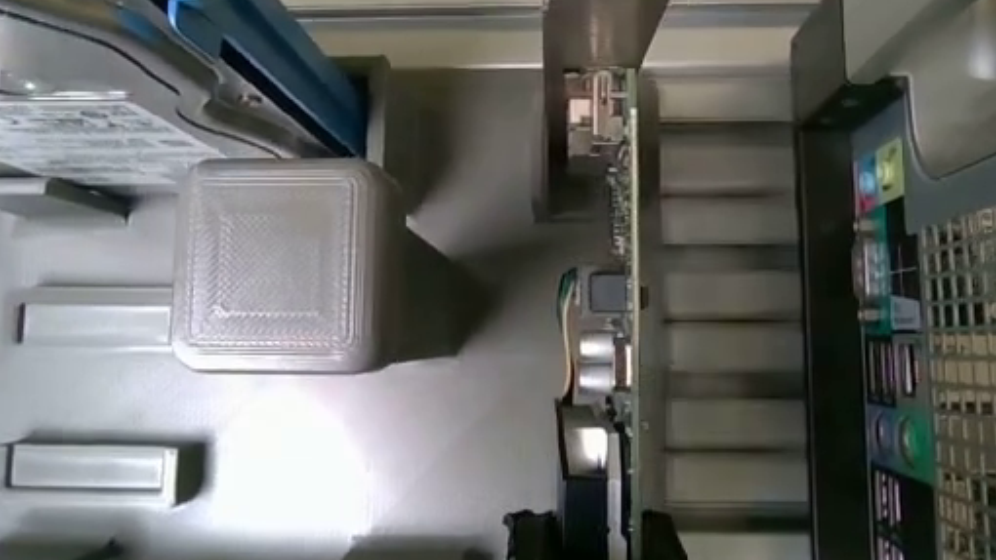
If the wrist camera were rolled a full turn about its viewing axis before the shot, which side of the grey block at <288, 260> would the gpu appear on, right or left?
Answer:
right
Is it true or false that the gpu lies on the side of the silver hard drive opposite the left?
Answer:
true
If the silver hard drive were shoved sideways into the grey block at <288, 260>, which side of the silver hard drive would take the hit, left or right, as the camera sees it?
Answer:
right
